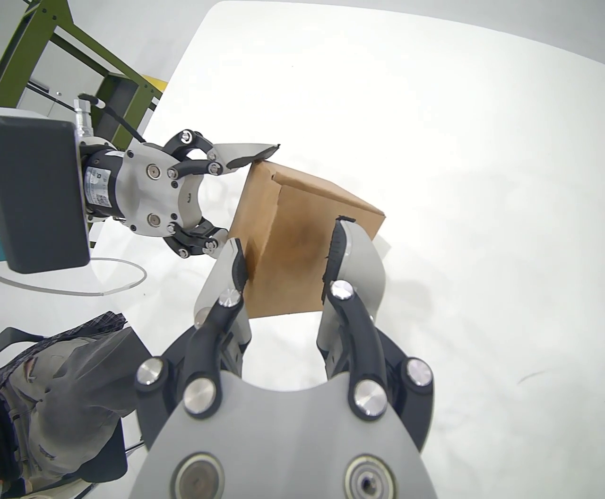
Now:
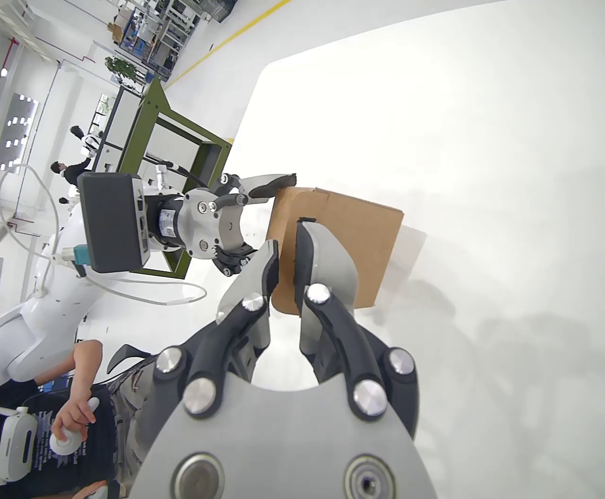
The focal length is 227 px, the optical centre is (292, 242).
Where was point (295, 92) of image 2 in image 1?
[259, 46]
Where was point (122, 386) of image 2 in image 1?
[12, 377]
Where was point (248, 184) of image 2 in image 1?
[227, 151]
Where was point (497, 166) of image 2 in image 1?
[456, 178]
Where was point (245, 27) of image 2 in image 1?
out of view
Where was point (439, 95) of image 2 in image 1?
[416, 100]
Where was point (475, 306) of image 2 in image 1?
[425, 293]
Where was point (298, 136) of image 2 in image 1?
[261, 100]
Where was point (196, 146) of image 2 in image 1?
[101, 78]
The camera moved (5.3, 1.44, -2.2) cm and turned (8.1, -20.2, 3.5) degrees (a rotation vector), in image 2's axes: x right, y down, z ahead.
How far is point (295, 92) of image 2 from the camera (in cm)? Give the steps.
In image 1: (259, 46)
Lens distortion: too large to triangulate
Estimated depth ≈ 39.5 cm
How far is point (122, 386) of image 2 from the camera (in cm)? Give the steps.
In image 1: (12, 377)
Lens distortion: too large to triangulate
Estimated depth ≈ 73.0 cm
